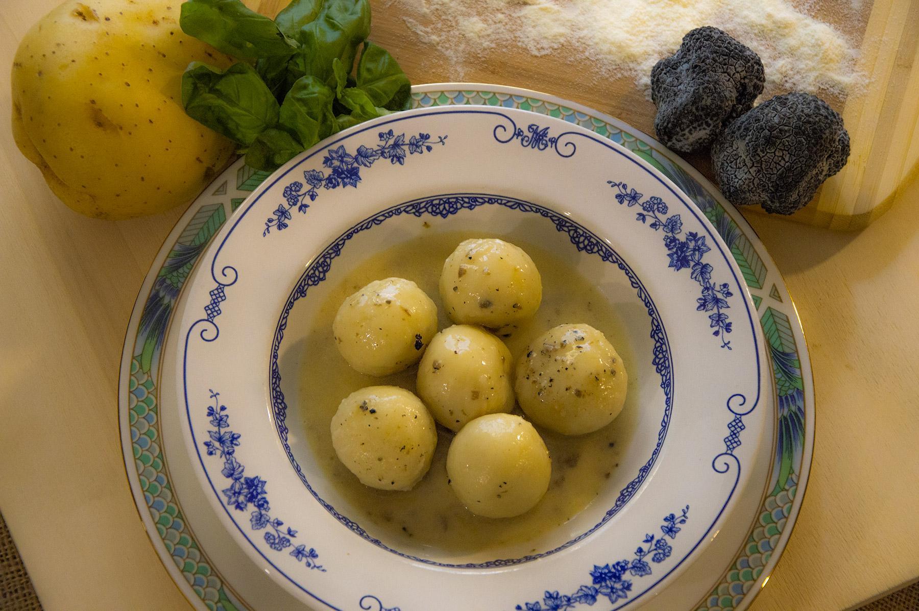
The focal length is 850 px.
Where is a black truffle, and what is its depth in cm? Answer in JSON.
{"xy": [779, 151], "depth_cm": 36.1}
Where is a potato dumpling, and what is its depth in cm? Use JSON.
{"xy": [571, 381], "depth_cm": 33.6}
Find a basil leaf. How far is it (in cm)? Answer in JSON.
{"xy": [229, 100], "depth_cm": 34.9}
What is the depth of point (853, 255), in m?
0.390
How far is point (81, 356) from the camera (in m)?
0.375
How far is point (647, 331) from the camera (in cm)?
36.1
